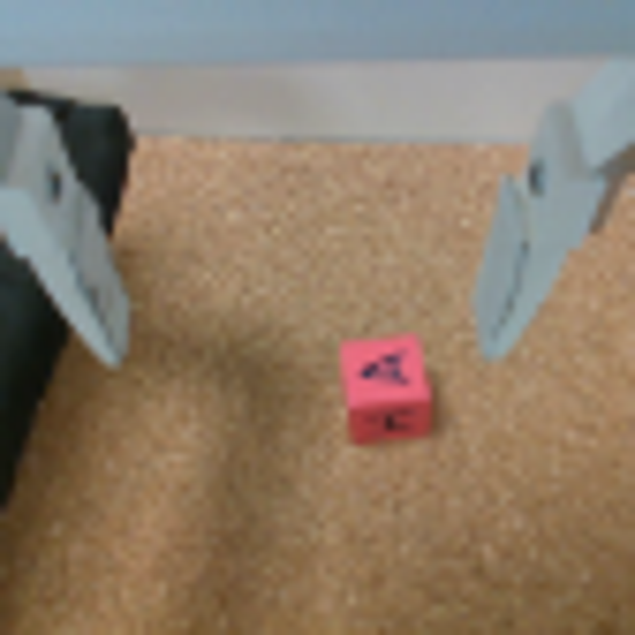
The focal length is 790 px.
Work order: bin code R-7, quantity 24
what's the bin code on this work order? R-7
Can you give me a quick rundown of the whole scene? Two grey gripper jaws come in from the left and right over a brown, speckled cork-like surface. A small pinkish-red cube with dark markings sits on that surface. There's a dark object along the left edge, and a pale strip with a blue area across the top.
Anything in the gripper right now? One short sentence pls No, the jaws are open and not holding anything.
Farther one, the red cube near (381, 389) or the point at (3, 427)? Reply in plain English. Of the two, the red cube near (381, 389) and the point at (3, 427), the farther is the red cube near (381, 389).
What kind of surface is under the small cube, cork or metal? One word Cork
